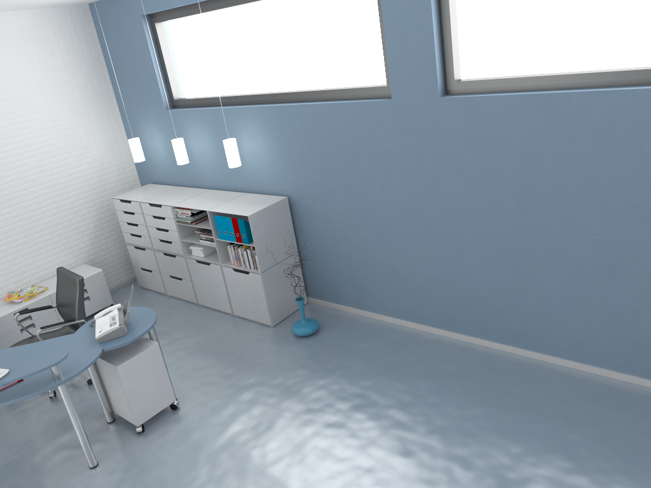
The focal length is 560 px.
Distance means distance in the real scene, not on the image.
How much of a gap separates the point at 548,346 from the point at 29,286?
5240mm

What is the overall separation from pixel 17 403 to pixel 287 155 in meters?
3.21

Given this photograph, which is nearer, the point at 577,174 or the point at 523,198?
the point at 577,174

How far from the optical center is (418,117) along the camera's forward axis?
4.17m

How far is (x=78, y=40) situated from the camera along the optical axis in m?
6.19

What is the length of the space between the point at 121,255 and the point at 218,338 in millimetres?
2254

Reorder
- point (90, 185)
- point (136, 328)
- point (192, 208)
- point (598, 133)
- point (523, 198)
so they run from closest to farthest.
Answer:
point (598, 133) < point (523, 198) < point (136, 328) < point (192, 208) < point (90, 185)

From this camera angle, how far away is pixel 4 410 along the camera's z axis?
15.8 feet

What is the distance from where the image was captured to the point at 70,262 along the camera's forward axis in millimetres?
6421

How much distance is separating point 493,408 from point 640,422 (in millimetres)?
890

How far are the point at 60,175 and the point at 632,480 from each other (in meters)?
5.94

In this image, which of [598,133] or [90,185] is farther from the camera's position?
[90,185]

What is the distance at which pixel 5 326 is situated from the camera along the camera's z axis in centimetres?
552

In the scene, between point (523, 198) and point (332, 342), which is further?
point (332, 342)

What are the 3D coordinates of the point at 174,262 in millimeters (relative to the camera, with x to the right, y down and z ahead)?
(-1633, 196, 6098)

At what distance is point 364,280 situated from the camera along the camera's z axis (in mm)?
5176

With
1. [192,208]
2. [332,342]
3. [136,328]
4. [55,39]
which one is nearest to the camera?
[136,328]

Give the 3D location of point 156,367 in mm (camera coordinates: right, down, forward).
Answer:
(-1275, 934, 4259)

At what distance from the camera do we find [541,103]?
3.58m

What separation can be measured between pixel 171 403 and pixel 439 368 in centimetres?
211

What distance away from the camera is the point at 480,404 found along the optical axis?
3941mm

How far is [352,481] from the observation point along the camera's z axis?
11.4 feet

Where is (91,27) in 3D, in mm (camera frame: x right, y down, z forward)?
(-2605, -2413, 6285)
